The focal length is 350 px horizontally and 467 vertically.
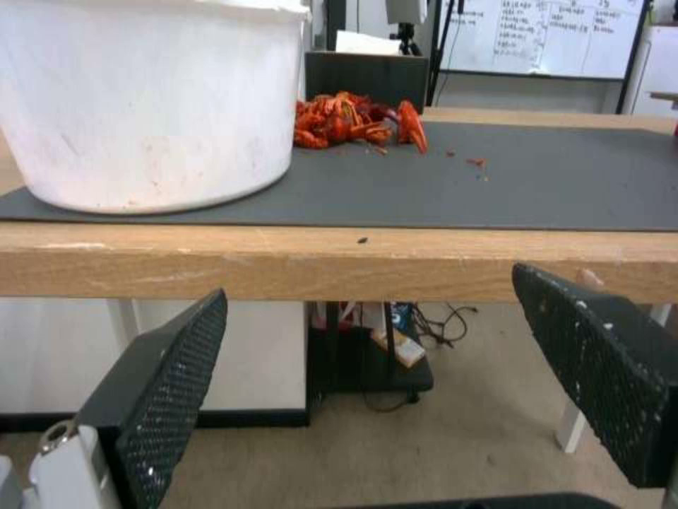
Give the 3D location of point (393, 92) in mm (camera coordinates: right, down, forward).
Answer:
(105, -233, 640)

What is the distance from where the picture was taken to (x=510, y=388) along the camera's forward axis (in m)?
1.239

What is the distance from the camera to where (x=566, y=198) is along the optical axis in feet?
0.843

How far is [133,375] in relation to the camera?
0.253 ft

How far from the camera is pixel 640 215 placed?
0.231m

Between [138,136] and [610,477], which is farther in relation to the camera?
[610,477]

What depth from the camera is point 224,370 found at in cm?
99.3

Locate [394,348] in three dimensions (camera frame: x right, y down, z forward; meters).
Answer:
(0.201, 0.237, 1.208)

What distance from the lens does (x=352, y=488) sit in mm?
924

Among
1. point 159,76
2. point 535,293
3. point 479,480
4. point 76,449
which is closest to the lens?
point 76,449

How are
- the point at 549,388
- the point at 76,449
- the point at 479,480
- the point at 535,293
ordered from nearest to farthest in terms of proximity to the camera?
the point at 76,449 → the point at 535,293 → the point at 479,480 → the point at 549,388

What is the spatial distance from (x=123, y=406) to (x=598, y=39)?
3.084 m

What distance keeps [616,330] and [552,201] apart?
202 mm

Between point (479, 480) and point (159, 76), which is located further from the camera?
point (479, 480)

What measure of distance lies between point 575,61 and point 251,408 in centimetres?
266.2

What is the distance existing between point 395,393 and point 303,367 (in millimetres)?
366

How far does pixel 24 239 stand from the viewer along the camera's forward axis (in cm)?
17.1

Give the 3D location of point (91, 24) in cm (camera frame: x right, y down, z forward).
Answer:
(-10.8, -7.7, 14.9)

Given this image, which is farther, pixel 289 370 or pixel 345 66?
pixel 289 370

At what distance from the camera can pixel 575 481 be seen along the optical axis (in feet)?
3.193

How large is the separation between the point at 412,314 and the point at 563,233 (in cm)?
126.3

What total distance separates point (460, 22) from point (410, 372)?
77.00 inches

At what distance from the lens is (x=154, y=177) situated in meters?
0.186
